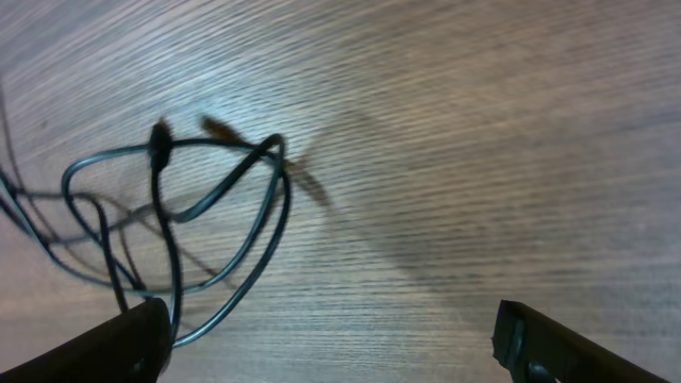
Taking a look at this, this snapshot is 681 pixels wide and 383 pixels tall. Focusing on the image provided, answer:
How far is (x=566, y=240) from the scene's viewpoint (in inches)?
4.72

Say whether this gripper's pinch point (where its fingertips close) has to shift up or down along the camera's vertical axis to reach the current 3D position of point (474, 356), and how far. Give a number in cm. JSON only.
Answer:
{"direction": "down", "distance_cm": 3.4}

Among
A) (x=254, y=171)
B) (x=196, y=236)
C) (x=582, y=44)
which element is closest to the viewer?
(x=582, y=44)

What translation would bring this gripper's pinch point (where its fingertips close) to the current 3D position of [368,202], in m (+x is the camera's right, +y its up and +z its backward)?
(0.013, 0.030, -0.046)

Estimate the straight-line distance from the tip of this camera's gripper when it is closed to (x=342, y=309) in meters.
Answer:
0.07

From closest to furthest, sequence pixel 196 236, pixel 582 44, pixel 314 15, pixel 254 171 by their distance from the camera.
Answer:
pixel 582 44, pixel 314 15, pixel 254 171, pixel 196 236

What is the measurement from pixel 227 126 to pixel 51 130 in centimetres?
12.0

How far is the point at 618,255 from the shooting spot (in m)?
0.12

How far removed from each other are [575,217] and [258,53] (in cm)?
13.4

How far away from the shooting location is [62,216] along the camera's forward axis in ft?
0.69

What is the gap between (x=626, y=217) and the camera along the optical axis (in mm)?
112

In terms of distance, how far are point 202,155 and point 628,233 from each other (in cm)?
17.0

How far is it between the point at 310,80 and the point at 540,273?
0.372ft

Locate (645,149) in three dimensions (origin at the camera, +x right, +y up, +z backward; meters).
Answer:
(0.096, 0.013, -0.106)

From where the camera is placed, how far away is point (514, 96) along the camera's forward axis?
0.11 metres

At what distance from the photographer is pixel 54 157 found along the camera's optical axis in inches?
7.82

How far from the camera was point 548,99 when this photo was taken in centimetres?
11.1

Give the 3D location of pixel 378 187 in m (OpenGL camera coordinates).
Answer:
(0.016, 0.001, -0.138)

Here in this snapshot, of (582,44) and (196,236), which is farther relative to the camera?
(196,236)

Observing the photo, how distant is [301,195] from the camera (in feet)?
0.49

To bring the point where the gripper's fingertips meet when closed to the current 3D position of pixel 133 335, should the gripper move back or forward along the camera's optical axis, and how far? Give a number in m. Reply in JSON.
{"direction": "back", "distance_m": 0.017}

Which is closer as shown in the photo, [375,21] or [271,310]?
[375,21]

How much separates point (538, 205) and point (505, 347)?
53 millimetres

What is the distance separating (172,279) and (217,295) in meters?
0.03

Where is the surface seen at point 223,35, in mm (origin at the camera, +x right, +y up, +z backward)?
(-47, 65, -144)

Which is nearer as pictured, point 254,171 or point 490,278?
point 490,278

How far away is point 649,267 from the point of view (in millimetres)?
113
